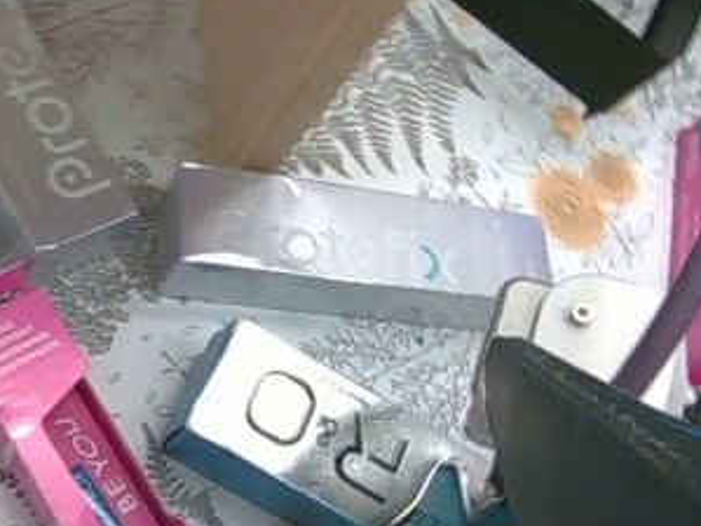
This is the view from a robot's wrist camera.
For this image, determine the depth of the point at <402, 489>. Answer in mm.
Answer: 336 mm, roughly.
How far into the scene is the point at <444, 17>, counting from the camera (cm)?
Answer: 50.7 cm from the camera.
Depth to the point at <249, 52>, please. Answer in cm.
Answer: The depth is 36.9 cm.
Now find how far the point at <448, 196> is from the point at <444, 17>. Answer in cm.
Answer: My estimate is 11.2 cm.
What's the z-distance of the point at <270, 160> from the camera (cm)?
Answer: The camera is 36.8 cm from the point at <270, 160>.
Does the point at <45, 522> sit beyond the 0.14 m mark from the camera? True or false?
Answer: true
